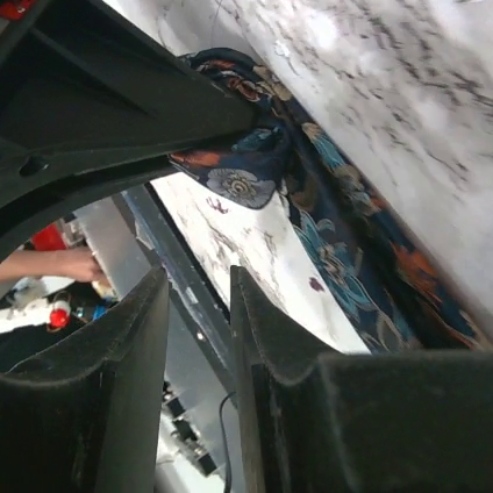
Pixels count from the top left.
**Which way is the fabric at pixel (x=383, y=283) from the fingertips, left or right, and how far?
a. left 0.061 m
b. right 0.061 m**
b

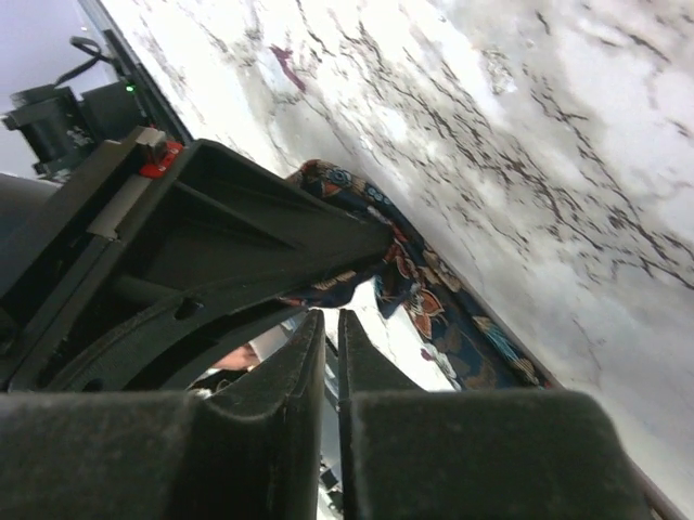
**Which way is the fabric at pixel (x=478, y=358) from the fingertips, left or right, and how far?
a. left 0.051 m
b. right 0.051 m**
b

